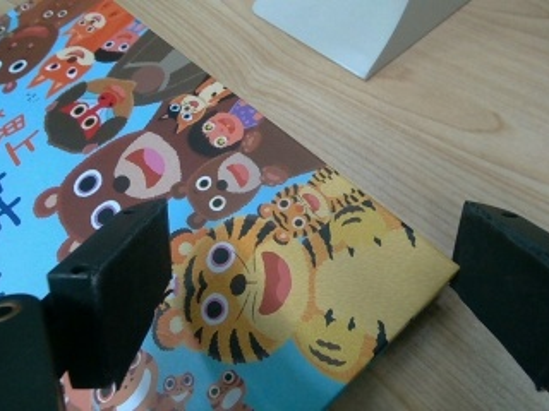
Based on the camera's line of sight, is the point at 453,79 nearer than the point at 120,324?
No

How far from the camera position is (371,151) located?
5.41 inches

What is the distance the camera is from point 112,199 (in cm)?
13.0

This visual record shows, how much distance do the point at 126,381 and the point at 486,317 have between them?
85 millimetres

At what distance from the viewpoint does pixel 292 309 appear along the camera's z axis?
10.4 centimetres

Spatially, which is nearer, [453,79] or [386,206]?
[386,206]

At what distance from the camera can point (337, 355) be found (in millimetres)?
96

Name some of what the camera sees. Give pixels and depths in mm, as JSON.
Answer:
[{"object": "tiger", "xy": [254, 283], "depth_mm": 109}]

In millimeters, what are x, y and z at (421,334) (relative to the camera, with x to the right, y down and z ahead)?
(41, 36, 104)

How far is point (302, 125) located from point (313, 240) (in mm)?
55

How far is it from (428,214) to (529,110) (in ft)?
0.19

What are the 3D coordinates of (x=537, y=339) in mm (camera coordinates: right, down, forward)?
(47, 24, 66)

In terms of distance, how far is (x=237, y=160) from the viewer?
0.437 ft

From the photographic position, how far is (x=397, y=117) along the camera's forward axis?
0.14 m

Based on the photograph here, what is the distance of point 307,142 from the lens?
144mm

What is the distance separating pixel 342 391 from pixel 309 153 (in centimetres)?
7.5

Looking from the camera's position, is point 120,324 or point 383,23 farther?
point 383,23

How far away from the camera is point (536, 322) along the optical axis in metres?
0.07
